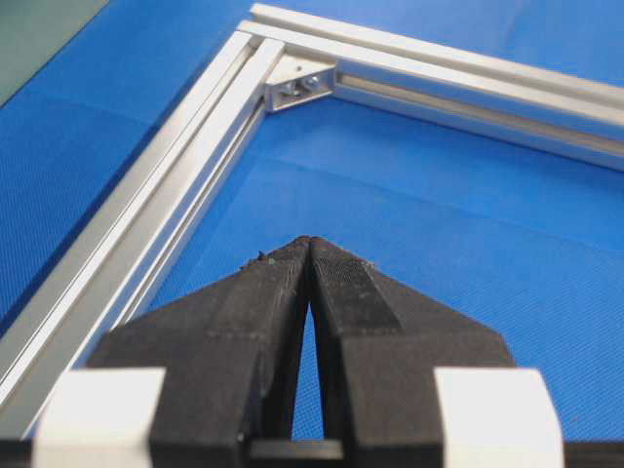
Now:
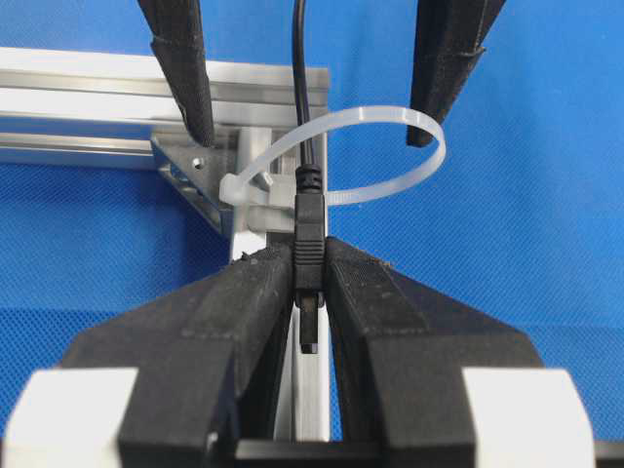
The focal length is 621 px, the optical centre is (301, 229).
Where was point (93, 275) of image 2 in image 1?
[618, 232]
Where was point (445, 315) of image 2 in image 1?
on the gripper
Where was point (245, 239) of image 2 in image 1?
out of view
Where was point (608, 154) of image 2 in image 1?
out of view
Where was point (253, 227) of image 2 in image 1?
out of view
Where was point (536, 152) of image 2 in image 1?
out of view
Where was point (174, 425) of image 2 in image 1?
on the gripper
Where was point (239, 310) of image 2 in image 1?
on the gripper
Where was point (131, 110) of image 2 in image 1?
out of view
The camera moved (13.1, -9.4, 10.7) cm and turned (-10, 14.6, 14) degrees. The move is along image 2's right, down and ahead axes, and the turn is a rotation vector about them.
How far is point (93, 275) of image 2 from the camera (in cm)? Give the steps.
Same point in image 1: (618, 232)
Lens distortion: small
With the camera's turn undone = (618, 232) rotated by (10, -14.6, -14) degrees = (423, 74)
Disparity in x = 423 − 93 = 330 px
Pixels from centre = 423 − 301 = 122 px
Depth = (focal length × move right − pixels from centre × move ahead) / disparity = (621 × 13.1 − 122 × 10.7) / 330 = (8135.1 − 1305.4) / 330 = 6829.7 / 330 = 20.7 cm
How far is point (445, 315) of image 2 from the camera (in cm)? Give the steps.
Same point in image 1: it moves with the camera, so can't triangulate
Depth by eye ≈ 8.5 cm
